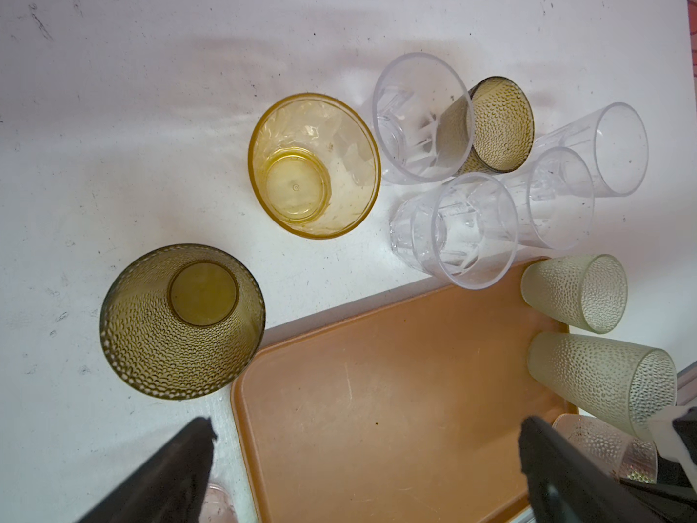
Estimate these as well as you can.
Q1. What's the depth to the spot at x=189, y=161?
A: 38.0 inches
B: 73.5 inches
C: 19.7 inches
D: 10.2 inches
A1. D

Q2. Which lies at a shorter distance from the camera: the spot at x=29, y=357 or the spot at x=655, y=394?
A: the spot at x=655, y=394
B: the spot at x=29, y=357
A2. B

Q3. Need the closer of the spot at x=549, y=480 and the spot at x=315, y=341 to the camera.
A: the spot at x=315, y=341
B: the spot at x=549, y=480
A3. B

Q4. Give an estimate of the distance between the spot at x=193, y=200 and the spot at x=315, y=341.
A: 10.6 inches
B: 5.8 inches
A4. B

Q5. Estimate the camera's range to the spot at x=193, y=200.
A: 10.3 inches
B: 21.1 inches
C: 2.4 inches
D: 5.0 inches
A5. A

